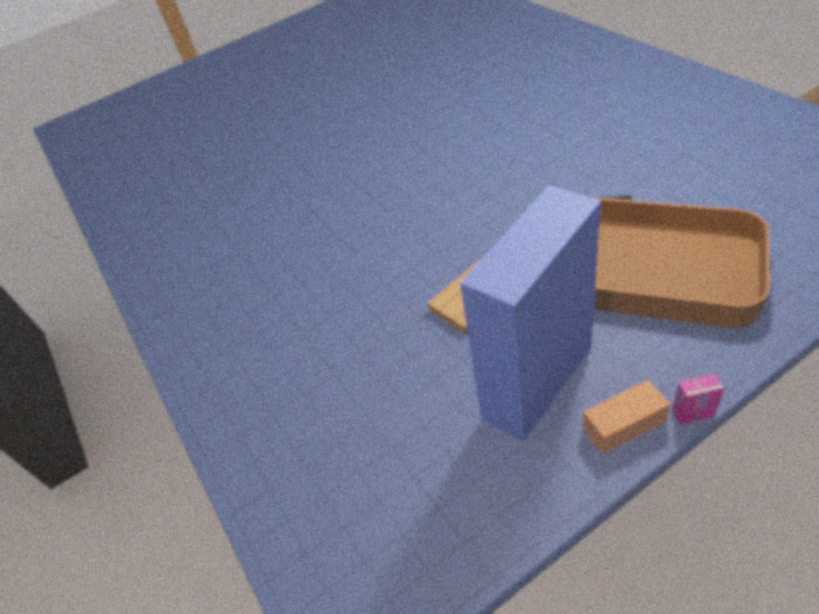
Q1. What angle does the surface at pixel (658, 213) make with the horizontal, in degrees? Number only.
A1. 89

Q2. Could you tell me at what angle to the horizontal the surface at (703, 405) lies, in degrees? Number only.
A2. 90

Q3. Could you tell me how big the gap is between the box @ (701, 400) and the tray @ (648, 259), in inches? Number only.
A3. 4.7

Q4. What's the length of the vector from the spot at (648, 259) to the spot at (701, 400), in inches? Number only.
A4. 10.4

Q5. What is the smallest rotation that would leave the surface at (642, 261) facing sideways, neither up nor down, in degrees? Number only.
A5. 90

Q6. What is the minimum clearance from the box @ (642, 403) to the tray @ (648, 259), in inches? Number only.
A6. 5.0

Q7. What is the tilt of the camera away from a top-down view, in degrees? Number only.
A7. 43

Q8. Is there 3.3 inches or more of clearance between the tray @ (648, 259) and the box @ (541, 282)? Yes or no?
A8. no

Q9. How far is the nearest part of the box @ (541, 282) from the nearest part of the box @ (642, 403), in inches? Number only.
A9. 1.9

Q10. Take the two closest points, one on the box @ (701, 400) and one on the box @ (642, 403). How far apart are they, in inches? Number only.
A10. 0.5

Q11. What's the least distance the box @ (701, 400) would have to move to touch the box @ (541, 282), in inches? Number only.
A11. 4.7

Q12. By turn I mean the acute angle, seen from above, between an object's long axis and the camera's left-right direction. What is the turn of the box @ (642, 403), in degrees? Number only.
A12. 23

